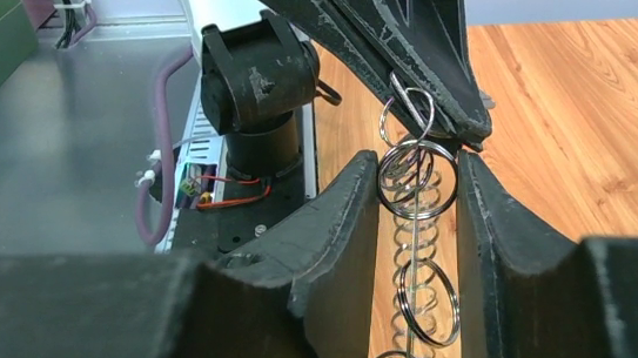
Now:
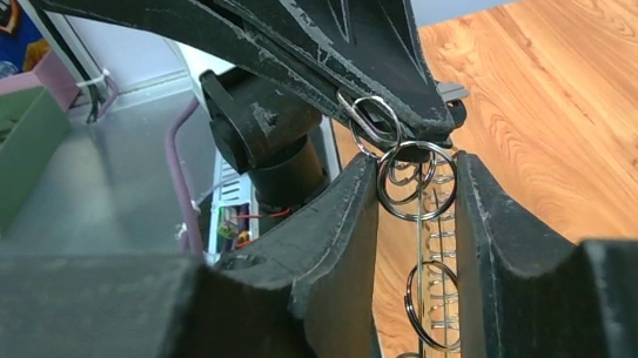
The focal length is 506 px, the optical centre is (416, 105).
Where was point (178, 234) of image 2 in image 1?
[138, 181]
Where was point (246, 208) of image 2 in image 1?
[212, 169]
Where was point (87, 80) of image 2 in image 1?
[66, 3]
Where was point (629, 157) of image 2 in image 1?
[594, 197]
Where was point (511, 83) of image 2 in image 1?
[496, 103]
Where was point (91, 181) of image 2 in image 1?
[52, 108]
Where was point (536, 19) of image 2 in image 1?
[529, 46]
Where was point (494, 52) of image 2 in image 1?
[483, 68]
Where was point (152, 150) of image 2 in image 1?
[122, 90]
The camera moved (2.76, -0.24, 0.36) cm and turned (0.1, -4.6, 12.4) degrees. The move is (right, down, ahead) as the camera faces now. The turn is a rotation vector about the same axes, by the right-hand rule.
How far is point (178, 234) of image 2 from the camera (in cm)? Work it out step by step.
Same point in image 1: (138, 181)
Lens distortion: small
Without the rotation = (138, 181) rotated by (-0.1, 4.6, -12.4) degrees = (210, 231)
Parallax in x = 210 - 178 = 32 px
Pixels from centre = 210 - 416 = -206 px
Depth = (focal length * move right - pixels from centre * move ahead) / parallax = (506 * 2.76 - (-206) * 0.36) / 32 = (1396.56 - (-74.16)) / 32 = 1470.72 / 32 = 46.0 cm
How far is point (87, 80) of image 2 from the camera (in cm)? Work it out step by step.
Same point in image 1: (66, 3)
Lens distortion: small
Without the rotation = (66, 3) rotated by (-0.1, 4.6, -12.4) degrees = (110, 78)
Parallax in x = 110 - 87 = 23 px
Pixels from centre = 110 - 416 = -306 px
Depth = (focal length * move right - pixels from centre * move ahead) / parallax = (506 * 2.76 - (-306) * 0.36) / 23 = (1396.56 - (-110.16)) / 23 = 1506.72 / 23 = 65.5 cm
